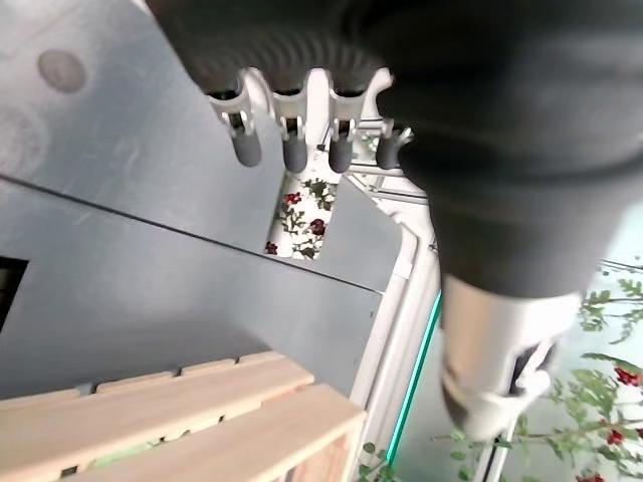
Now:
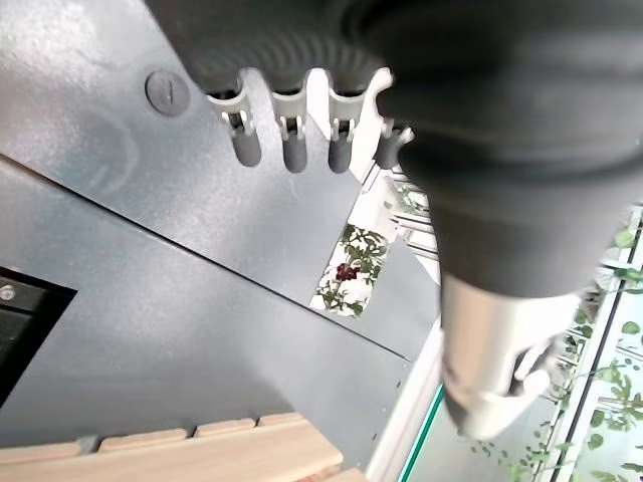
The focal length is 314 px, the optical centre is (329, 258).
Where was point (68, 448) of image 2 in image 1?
[69, 393]
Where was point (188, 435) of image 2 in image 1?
[175, 374]
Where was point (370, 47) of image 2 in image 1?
on the gripper
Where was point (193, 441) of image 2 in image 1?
[180, 378]
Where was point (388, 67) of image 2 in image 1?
on the gripper
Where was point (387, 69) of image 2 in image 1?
on the gripper
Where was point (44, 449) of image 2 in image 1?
[43, 398]
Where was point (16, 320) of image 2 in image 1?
out of view
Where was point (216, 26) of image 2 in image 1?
on the gripper
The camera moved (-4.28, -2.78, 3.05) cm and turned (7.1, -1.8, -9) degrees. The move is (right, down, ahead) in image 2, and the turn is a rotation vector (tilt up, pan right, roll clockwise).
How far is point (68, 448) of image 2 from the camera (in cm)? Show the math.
Match in image 1: (69, 393)
Lens distortion: small
Corrected for the turn = (69, 393) rotated by (-7.1, 1.8, 9) degrees = (50, 393)
Disparity in y = 393 − 448 = -55 px
Pixels from centre = 393 − 258 = 135 px
Depth = (focal length × move down − pixels from centre × move ahead) ÷ disparity = (314 × (-2.78) − 135 × 3.05) ÷ (-55) = (-872.92 − 411.75) ÷ (-55) = -1284.67 ÷ (-55) = 23.4 cm
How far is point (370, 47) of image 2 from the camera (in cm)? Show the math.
Match in image 1: it moves with the camera, so can't triangulate
Depth by eye ≈ 6.3 cm
